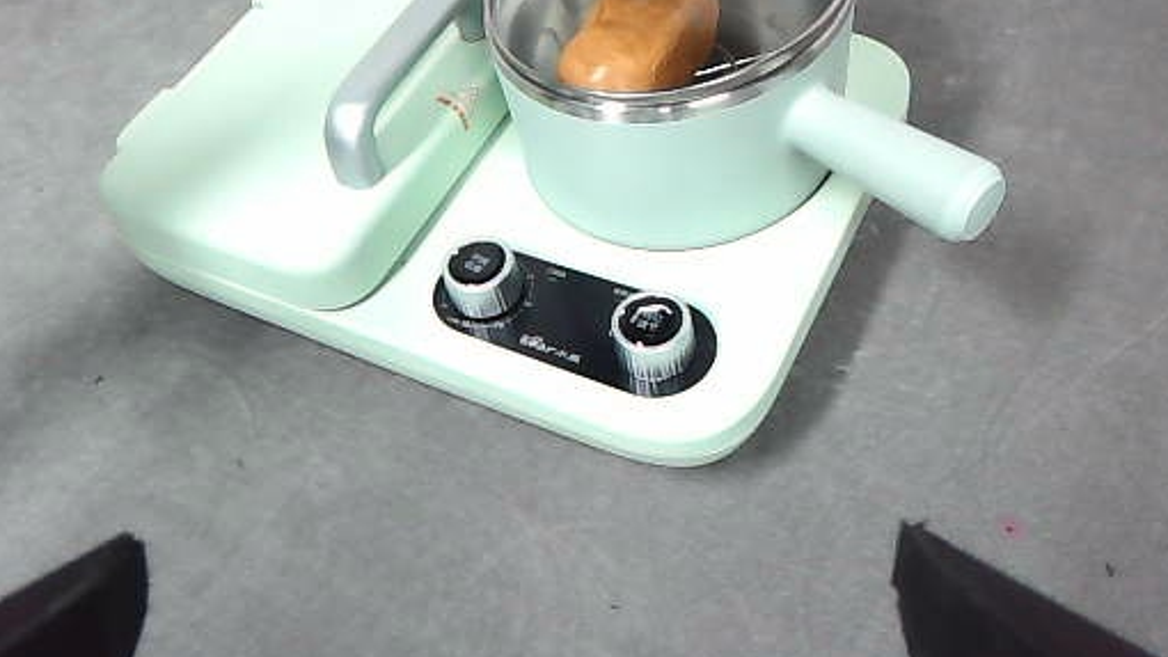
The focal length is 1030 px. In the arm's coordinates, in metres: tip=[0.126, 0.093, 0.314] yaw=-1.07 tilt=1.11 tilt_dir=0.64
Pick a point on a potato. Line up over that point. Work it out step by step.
Potato: at (642, 30)
Going straight down, the gripper lands: below the image
Offset right in the image ≈ 0.014 m
Offset up in the image ≈ 0.313 m
Image right, in the arm's axes = (cos(yaw), sin(yaw)) = (cos(-1.07), sin(-1.07)) = (0.480, -0.877)
Image up, in the arm's axes = (-sin(yaw), cos(yaw)) = (0.877, 0.480)
Move = offset right · image right + offset up · image up = 0.014 · (0.480, -0.877) + 0.313 · (0.877, 0.480) = (0.281, 0.138) m
Target = tip + move = (0.126, 0.093) + (0.281, 0.138) = (0.407, 0.231) m
Distance to move = √(0.281² + 0.138²) = 0.313 m
Lined up before the move (within 0.02 m)? 0.313 ≥ 0.02, so no
